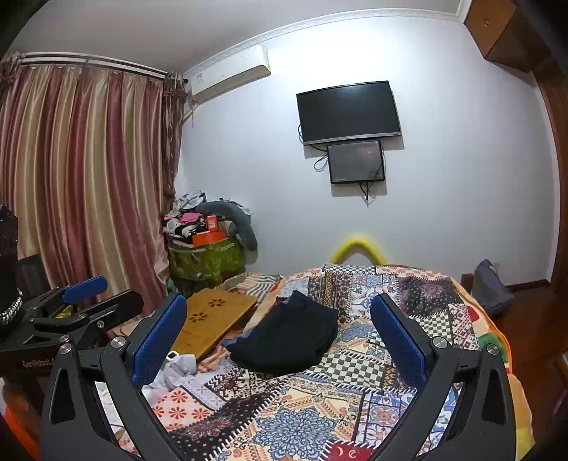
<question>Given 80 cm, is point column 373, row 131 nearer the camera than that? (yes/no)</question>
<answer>no</answer>
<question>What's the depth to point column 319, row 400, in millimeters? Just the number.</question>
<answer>321</answer>
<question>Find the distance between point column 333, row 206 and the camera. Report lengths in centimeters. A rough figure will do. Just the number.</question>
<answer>163</answer>
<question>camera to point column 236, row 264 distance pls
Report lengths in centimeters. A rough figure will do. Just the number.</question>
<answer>190</answer>
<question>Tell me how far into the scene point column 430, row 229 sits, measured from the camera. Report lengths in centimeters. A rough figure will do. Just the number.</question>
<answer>135</answer>
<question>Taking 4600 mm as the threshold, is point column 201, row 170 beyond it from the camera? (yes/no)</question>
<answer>no</answer>
